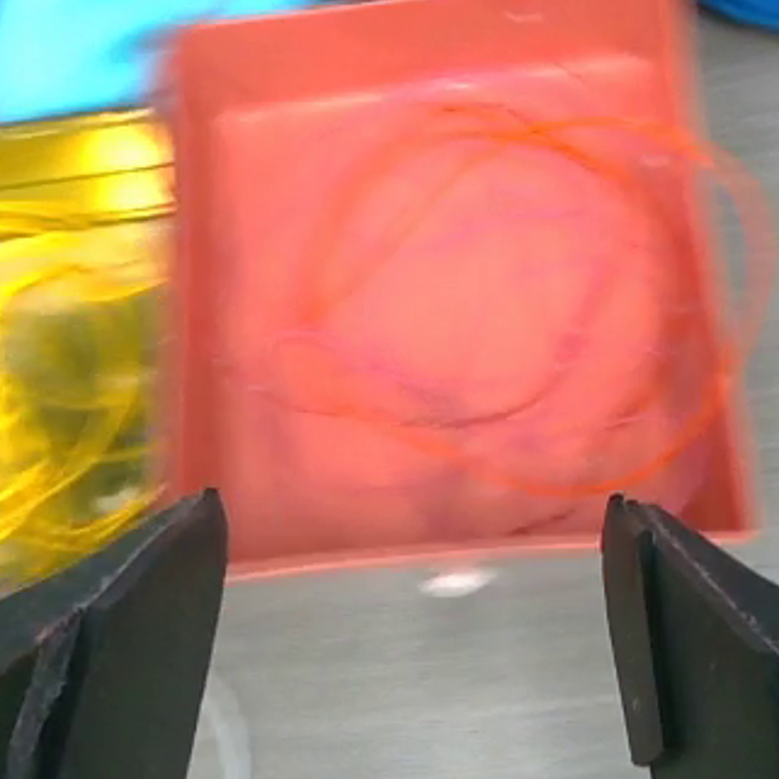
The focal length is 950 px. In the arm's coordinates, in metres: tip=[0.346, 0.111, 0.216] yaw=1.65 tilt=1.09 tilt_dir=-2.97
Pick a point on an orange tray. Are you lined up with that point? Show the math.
Orange tray: at (275, 103)
Spot straight below the gripper: (515, 576)
Gap right in the image ~ -0.096 m
Gap up in the image ~ 0.191 m
Image right, in the arm's axes = (cos(yaw), sin(yaw)) = (cos(1.65), sin(1.65)) = (-0.079, 0.997)
Image up, in the arm's axes = (-sin(yaw), cos(yaw)) = (-0.997, -0.079)
Move = gap right * image right + gap up * image up = -0.096 * (-0.079, 0.997) + 0.191 * (-0.997, -0.079) = (-0.183, -0.111) m
New position = tip + move = (0.346, 0.111) + (-0.183, -0.111) = (0.163, 0.000) m
Distance to move = sqrt((-0.183)**2 + (-0.111)**2) = 0.214 m
Lined up (within 0.02 m)? 0.214 >= 0.02, so no
